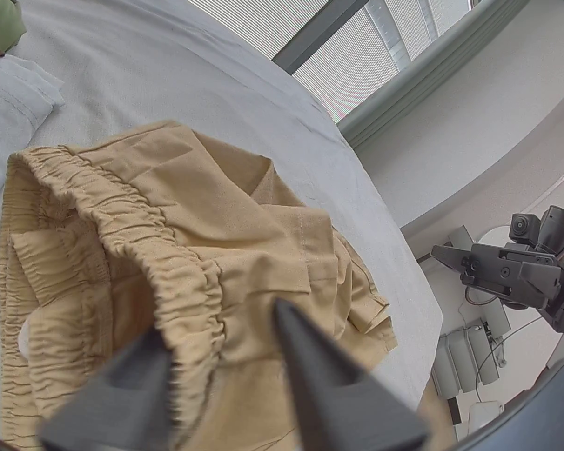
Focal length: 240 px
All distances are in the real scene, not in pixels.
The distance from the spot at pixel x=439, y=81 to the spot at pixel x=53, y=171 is 2.362 m.
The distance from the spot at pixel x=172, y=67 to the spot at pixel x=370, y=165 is 1.982 m.
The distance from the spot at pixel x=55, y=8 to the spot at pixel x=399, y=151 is 2.194 m.
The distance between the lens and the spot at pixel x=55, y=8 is 0.139 m.
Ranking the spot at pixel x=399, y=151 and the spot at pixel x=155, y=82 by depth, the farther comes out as the spot at pixel x=399, y=151.
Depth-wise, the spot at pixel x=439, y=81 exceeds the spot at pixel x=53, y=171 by 1.543 m.
